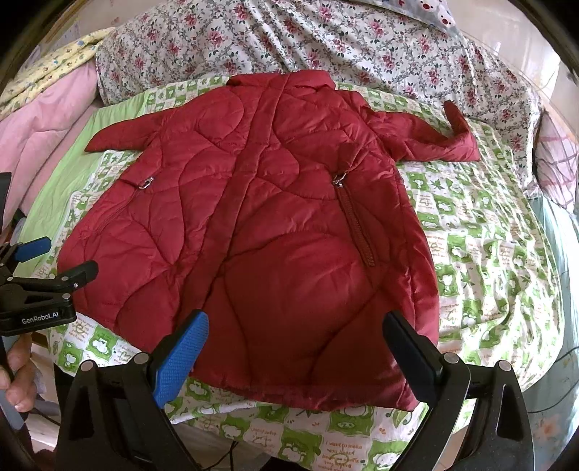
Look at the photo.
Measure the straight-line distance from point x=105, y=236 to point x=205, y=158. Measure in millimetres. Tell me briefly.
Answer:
Straight-line distance, point x=105, y=236 to point x=205, y=158: 200 millimetres.
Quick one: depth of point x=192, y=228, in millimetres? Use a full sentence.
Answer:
The depth of point x=192, y=228 is 263 millimetres.
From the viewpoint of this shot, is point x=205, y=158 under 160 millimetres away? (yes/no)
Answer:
no
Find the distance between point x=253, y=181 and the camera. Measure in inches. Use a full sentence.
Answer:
The estimated depth of point x=253, y=181 from the camera is 11.7 inches.
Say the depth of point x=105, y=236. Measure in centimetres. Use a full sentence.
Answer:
Point x=105, y=236 has a depth from the camera of 22.6 centimetres.
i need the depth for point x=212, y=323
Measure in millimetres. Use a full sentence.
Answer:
Looking through the camera, point x=212, y=323 is about 187 millimetres away.
